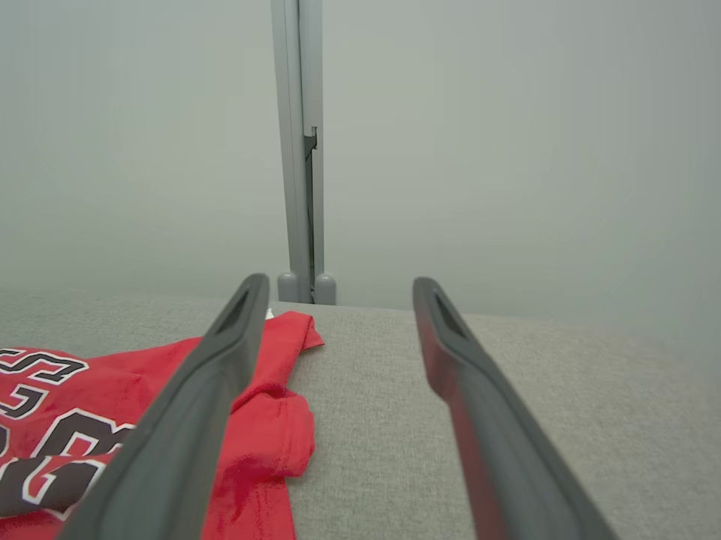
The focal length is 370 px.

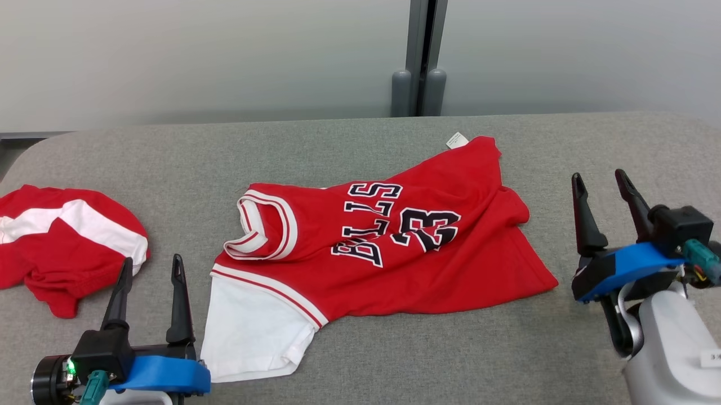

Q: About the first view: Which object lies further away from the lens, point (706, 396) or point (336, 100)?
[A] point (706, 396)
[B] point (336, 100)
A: B
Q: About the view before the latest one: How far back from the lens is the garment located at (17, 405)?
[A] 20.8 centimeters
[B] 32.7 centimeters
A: A
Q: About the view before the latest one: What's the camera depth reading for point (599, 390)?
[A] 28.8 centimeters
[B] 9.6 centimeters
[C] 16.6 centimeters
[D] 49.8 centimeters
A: A
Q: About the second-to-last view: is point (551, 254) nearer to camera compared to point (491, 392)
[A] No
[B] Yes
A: A
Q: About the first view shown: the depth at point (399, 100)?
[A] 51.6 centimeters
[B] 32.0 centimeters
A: A
